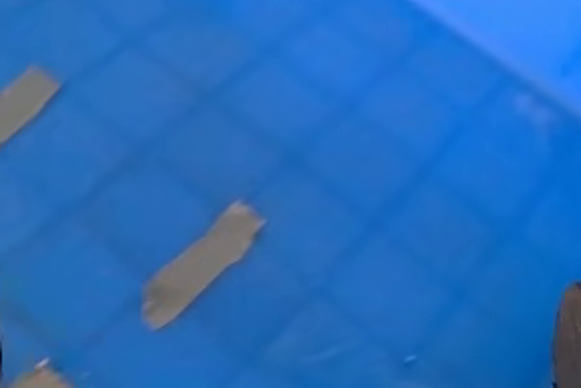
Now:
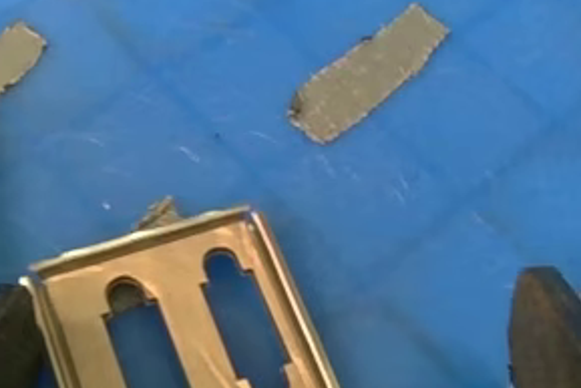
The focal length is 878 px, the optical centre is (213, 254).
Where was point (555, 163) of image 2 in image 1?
[140, 178]
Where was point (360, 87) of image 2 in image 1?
out of view
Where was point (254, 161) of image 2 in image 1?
out of view
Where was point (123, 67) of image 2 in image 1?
out of view
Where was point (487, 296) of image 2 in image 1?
[78, 280]
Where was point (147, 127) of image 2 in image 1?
out of view
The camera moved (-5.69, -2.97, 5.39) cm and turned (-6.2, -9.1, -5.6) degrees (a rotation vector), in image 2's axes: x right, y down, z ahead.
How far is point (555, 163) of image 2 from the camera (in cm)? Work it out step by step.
In image 1: (140, 178)
Lens distortion: small
Corrected for the turn = (140, 178) rotated by (6.2, 9.1, 5.6) degrees = (292, 81)
Parallax in x = 292 − 555 = -263 px
Pixels from centre = 292 − 213 = 79 px
Depth = (focal length × move right − pixels from centre × move ahead) / parallax = (878 × (-5.69) − 79 × 5.39) / (-263) = (-4995.82 − 425.81) / (-263) = -5421.63 / (-263) = 20.6 cm
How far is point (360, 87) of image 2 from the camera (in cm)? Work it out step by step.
In image 1: out of view, so can't triangulate
Depth ≈ 21.2 cm
